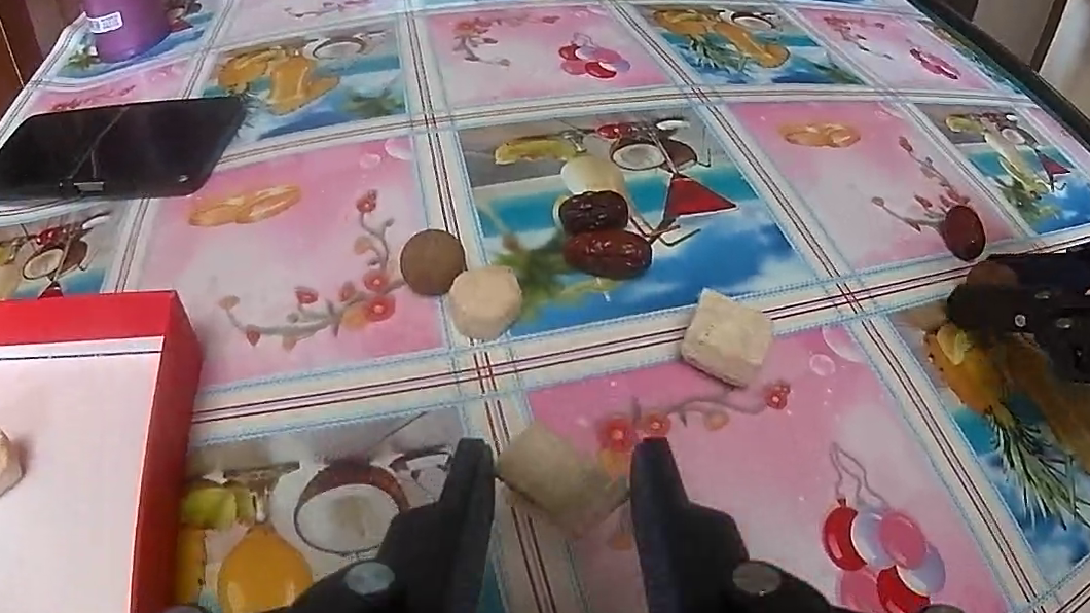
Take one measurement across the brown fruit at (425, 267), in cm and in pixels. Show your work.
Actual size ≈ 2.4 cm
Edges: (408, 285), (456, 237)
Apparent size = √((456 − 408)² + (285 − 237)²) = 68 px
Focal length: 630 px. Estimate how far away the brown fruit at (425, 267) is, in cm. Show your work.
Depth = focal length × actual size / apparent size = 630 × 2.4 / 68 = 22.2 cm
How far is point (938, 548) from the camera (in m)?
0.161
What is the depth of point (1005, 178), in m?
0.310
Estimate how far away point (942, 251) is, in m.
0.258
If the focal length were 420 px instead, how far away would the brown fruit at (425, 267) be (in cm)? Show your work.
Depth = focal length × actual size / apparent size = 420 × 2.4 / 68 = 14.8 cm
